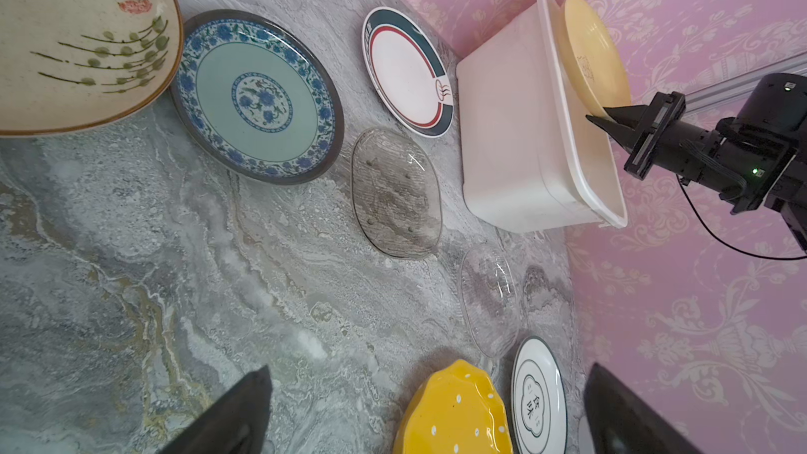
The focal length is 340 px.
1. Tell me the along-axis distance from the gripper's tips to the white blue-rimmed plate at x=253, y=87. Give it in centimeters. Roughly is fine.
25 centimeters.
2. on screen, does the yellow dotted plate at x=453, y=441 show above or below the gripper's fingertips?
Below.
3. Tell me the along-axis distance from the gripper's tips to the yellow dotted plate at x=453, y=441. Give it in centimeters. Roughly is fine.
15 centimeters.
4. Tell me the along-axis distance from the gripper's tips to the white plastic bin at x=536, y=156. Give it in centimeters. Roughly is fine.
38 centimeters.
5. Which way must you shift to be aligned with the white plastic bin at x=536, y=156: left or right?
Right.
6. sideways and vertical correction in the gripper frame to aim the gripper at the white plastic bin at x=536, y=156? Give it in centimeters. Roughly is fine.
16 centimeters to the right and 8 centimeters down.
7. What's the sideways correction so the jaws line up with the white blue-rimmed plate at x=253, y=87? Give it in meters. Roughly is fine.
0.15 meters to the left.
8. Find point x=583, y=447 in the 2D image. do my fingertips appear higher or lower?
Higher.
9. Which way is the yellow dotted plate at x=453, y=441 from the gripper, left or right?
Right.
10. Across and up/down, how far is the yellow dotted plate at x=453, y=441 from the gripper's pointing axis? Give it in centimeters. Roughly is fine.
3 centimeters to the right and 31 centimeters down.
